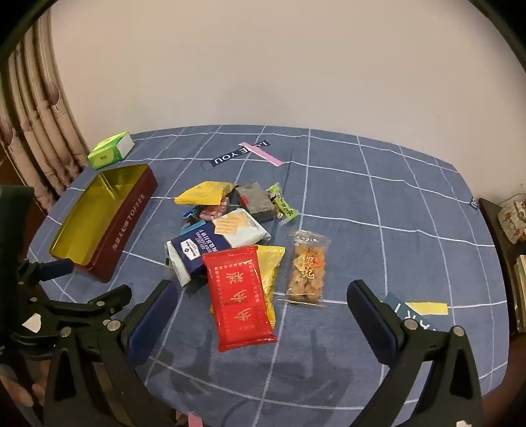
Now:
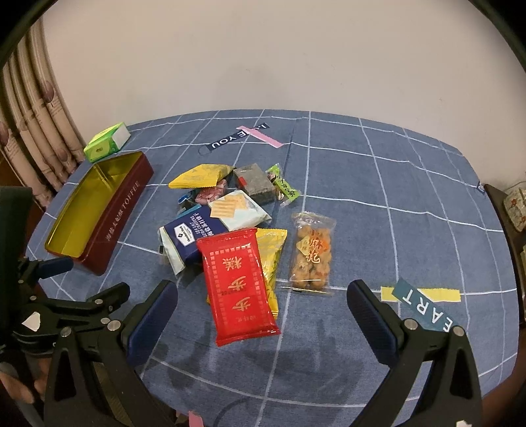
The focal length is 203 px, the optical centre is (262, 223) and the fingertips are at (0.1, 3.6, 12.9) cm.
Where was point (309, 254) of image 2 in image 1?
[304, 270]
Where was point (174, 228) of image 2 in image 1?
[180, 242]
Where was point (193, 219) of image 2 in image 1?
[198, 235]
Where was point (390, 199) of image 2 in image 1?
[382, 217]
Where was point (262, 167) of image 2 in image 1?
[263, 185]
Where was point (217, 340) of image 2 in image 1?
[219, 347]
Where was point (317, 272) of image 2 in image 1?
[311, 287]
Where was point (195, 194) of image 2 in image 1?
[199, 210]
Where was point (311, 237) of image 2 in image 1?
[307, 255]
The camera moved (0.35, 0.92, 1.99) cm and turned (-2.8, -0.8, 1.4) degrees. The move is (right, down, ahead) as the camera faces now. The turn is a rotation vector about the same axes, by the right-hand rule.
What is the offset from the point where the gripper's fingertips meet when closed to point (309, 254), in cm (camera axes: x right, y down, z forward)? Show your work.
In image 1: (304, 270)
Lens distortion: small
Without the rotation = (304, 270) rotated by (2.8, 0.8, -1.4) degrees = (308, 259)
Shift in y = 259 - 254 = 5 px, too small to triangulate
Depth by eye ≈ 20.4 cm
Right of the camera = (x - centre x) * depth / focal length = (309 - 262) * 20.4 / 203 = 4.7 cm
Down from the camera = (y - centre y) * depth / focal length = (254 - 223) * 20.4 / 203 = 3.1 cm
Offset = (right, down, depth) - fingertips = (4.7, 3.1, 20.4) - (0.1, 3.6, 12.9) = (4.6, -0.5, 7.5) cm
Between the fingers? no
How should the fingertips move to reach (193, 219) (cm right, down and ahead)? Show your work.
In image 1: (198, 235)
Lens distortion: small
Without the rotation = (198, 235) rotated by (2.8, 0.8, -1.4) degrees = (201, 227)
Shift in x = 201 - 193 = 8 px, too small to triangulate
Depth by eye ≈ 21.9 cm
Right of the camera ≈ -7.8 cm
Down from the camera ≈ -0.4 cm
Offset = (right, down, depth) - fingertips = (-7.8, -0.4, 21.9) - (0.1, 3.6, 12.9) = (-7.9, -4.0, 9.0) cm
Between the fingers? no
